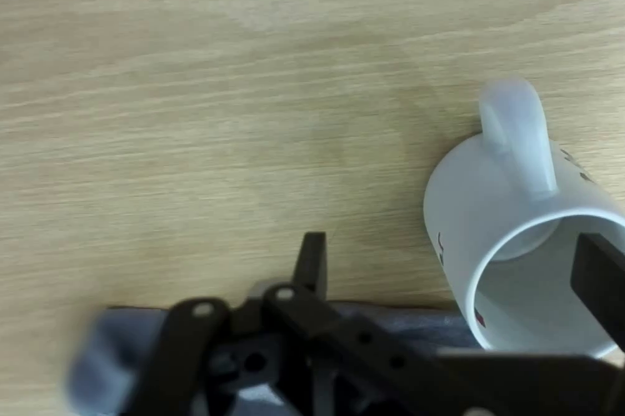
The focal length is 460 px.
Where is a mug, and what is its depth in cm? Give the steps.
Location: (477, 190)
Edges: (453, 148), (610, 350)
Span in the image = √((610 − 453)² + (350 − 148)²) = 256 px
Real span ≈ 13.1 cm
Distance from the camera = focal length × real span / span in the image = 460 × 13.1 / 256 = 23.5 cm
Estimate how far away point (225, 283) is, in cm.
32.2
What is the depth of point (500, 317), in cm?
25.0
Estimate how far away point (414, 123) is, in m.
0.277
